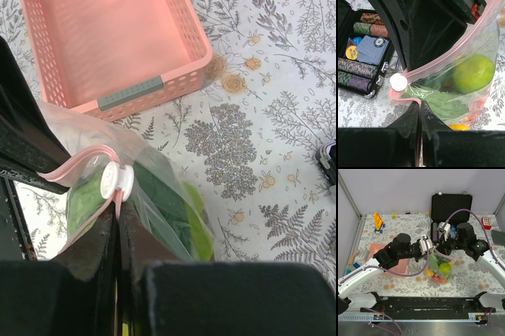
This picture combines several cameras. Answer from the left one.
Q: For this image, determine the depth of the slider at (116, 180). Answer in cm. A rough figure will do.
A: 12 centimeters
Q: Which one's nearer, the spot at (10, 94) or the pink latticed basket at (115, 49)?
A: the spot at (10, 94)
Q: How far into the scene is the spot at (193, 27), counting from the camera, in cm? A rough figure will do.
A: 38 centimeters
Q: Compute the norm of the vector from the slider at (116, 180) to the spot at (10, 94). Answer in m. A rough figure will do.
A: 0.07 meters
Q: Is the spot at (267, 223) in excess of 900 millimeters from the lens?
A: no
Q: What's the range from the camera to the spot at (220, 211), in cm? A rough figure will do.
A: 39 centimeters
